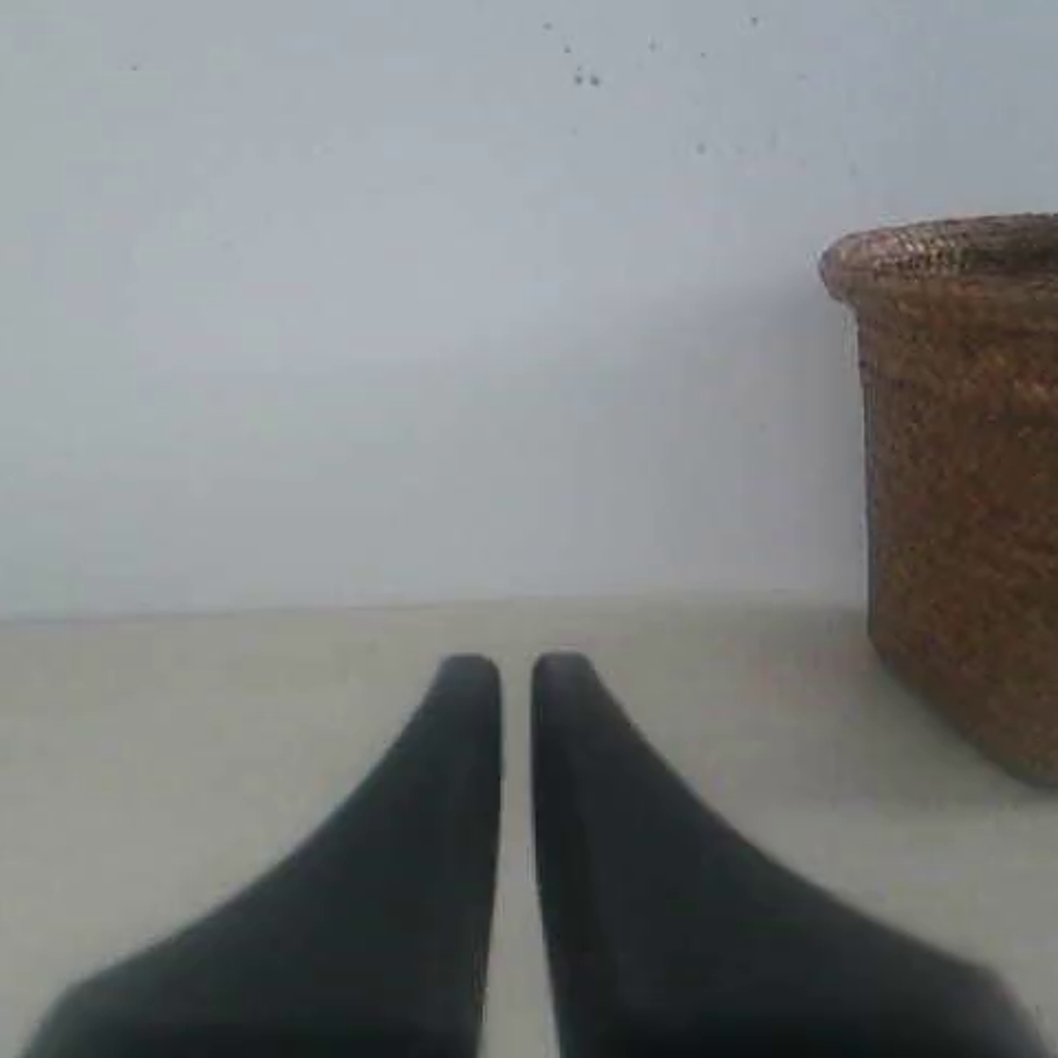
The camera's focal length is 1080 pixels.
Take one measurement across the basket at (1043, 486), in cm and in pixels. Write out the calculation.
Actual span: about 31.0 cm
Edges: (1024, 214), (1024, 779)
Span in the image = 779 - 214 = 565 px
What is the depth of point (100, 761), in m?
0.554
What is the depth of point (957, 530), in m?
0.504
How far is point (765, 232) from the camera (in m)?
0.636
